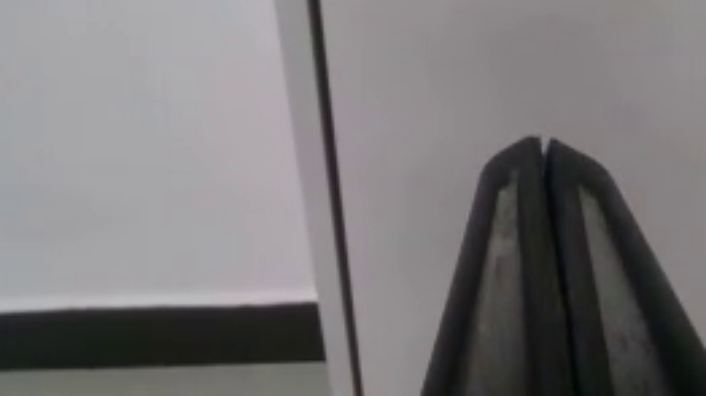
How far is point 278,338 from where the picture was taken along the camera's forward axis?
0.807 meters

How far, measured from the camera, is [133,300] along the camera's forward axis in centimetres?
80.1

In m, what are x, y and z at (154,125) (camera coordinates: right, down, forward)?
(-0.143, -0.054, 0.681)

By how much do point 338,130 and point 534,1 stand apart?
76mm

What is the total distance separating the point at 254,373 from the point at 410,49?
59.8 centimetres

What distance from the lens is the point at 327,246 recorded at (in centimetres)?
32.1

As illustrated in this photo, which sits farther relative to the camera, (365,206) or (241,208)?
(241,208)

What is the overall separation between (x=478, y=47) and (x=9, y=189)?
0.549 meters

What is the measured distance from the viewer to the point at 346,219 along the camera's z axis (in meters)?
0.318

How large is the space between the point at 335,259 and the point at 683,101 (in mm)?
134

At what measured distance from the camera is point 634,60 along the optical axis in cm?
27.8

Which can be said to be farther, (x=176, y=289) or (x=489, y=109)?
(x=176, y=289)

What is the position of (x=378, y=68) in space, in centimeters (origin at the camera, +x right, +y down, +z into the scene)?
(0.9, -4.0, 27.8)

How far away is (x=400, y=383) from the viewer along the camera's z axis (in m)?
0.383

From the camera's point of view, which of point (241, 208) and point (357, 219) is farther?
point (241, 208)

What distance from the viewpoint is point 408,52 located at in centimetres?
27.5

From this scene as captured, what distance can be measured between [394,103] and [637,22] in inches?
3.18

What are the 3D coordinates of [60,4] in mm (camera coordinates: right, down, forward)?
(-191, -129, 622)

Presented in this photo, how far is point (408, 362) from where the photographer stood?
37.3cm

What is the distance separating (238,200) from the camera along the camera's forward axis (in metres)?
0.723

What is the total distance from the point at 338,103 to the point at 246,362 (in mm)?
576
